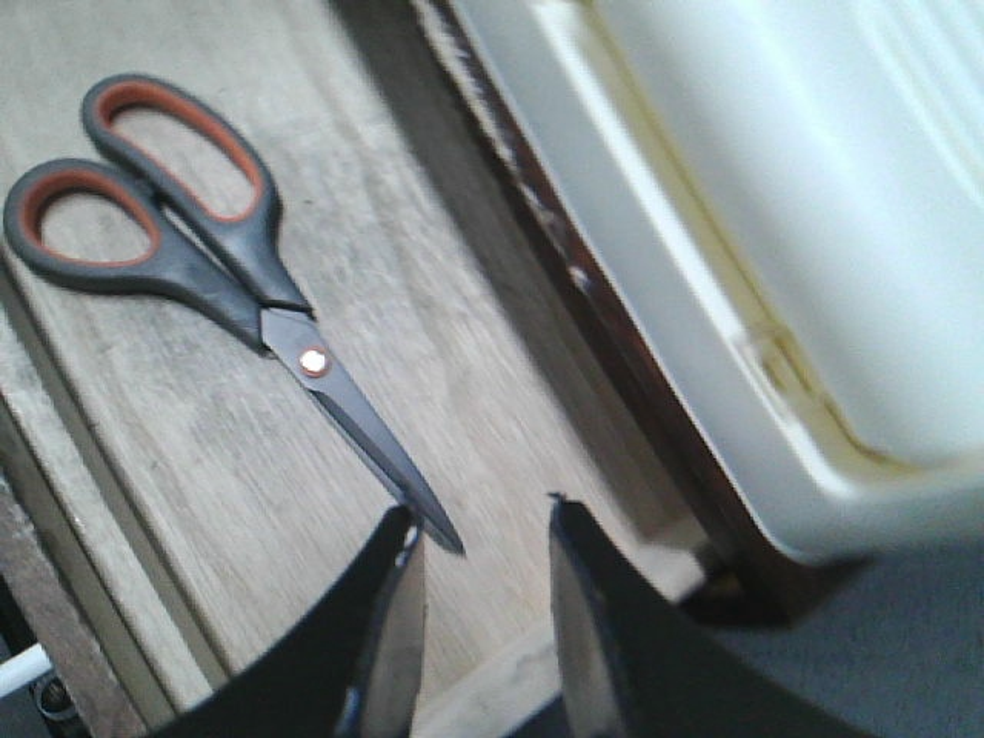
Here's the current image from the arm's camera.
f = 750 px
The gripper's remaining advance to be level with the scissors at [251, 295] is 14 centimeters.
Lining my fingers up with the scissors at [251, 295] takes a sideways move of 8 centimeters left.
